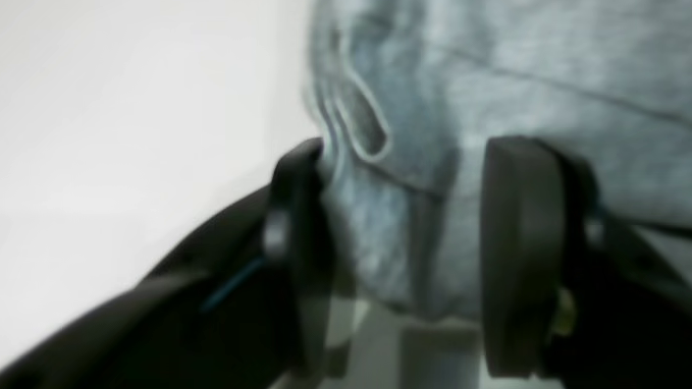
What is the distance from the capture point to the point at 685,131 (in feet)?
0.358

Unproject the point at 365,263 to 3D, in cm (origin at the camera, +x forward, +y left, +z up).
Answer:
(10.6, -0.4, -1.3)

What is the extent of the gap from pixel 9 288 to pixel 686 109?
0.461 ft

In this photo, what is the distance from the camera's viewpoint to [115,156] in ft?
0.380

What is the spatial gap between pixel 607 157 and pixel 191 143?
0.085 m

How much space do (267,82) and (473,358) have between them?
0.072 metres

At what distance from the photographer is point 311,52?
0.366 ft

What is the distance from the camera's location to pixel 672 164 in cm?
10.9

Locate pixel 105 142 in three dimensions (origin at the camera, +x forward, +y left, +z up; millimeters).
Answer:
(116, 46, 10)

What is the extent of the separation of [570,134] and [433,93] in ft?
0.098

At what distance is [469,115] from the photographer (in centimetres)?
11.1

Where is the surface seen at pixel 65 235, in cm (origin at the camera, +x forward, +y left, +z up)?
(11.6, 5.3, -0.8)

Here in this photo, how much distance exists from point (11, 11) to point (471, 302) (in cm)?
10.5

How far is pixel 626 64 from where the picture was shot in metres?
0.110

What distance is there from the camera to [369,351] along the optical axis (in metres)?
0.115

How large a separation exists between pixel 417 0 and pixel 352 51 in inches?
0.71

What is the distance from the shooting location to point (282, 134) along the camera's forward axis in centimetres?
11.3

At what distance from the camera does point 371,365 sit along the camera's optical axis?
0.116m
